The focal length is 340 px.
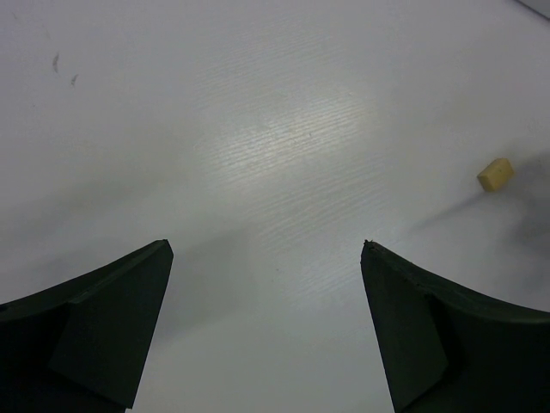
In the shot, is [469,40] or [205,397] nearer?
[205,397]

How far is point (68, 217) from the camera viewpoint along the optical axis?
25.8cm

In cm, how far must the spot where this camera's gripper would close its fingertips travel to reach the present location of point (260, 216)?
15.1

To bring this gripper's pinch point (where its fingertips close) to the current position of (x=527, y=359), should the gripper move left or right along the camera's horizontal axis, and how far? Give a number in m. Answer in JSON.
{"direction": "right", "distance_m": 0.046}

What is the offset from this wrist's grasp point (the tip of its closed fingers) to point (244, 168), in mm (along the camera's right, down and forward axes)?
(-23, -52, 143)

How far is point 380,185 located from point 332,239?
2.83 inches

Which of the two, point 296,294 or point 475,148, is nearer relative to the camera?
point 296,294

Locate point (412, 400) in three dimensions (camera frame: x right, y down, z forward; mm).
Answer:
(38, 54, 94)

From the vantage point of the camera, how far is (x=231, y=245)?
0.964ft

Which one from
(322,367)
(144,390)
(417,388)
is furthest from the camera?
(322,367)

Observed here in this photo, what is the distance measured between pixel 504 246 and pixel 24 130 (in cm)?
47.4

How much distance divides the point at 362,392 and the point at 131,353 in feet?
0.986

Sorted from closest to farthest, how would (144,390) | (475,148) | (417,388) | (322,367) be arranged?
(417,388) → (144,390) → (322,367) → (475,148)

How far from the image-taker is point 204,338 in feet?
0.961

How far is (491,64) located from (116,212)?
39.9 cm

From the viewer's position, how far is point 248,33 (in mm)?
286

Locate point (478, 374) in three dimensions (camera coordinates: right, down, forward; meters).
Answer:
(0.038, 0.032, 0.064)

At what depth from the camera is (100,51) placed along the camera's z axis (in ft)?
0.843

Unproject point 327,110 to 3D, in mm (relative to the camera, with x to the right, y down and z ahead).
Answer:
(45, -88, 309)

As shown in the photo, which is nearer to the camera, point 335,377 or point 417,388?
point 417,388

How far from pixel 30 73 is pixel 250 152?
0.173 m

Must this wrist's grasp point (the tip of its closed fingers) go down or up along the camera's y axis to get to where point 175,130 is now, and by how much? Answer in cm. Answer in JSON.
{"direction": "up", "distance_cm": 8.1}

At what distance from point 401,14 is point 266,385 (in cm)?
37.6

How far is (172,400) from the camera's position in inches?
11.38

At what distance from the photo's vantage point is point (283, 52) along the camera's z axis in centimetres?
29.5

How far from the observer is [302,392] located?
322mm

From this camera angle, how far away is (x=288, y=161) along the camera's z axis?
0.992 ft
